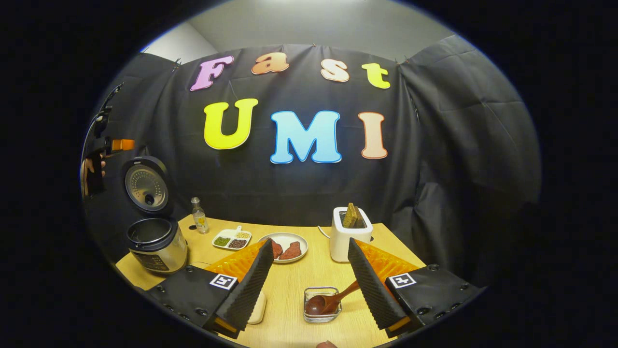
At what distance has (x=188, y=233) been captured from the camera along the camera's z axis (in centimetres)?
54.1

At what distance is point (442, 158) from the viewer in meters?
0.601

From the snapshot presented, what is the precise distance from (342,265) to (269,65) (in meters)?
1.249

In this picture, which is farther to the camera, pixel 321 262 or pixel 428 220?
pixel 428 220

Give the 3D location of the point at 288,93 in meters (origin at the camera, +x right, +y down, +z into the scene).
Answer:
(-0.127, -0.542, 0.754)

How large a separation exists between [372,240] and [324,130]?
653 mm

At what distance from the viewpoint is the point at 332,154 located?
79.8cm

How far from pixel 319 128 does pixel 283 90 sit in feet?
1.130

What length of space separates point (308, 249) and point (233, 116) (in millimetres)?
857

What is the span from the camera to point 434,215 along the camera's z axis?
0.618 m

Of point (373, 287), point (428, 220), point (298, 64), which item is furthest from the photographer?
point (298, 64)

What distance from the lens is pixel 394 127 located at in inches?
32.20

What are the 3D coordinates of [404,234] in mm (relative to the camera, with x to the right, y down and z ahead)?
(587, 406, 769)

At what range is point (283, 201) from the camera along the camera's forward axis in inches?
32.47

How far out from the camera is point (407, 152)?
0.795m

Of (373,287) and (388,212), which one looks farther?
(388,212)

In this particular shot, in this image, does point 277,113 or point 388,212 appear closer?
point 277,113

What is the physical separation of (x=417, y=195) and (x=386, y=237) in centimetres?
41.5

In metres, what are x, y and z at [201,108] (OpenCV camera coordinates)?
(-0.692, -0.495, 0.690)

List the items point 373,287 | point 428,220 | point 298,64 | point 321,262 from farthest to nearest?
point 298,64, point 428,220, point 321,262, point 373,287

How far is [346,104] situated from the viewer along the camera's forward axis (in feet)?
2.583

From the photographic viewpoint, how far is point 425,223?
655mm

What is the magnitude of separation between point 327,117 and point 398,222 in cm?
82.9
